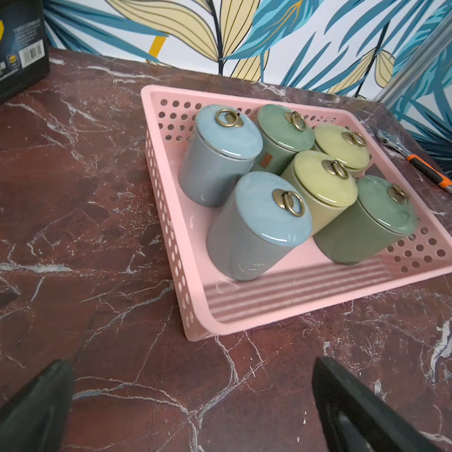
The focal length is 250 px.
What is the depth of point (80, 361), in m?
0.207
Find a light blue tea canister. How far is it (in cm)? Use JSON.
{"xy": [226, 142], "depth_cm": 26.0}
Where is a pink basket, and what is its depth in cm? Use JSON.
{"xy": [224, 306], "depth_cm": 26.5}
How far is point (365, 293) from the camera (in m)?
0.221
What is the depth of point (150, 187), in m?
0.320
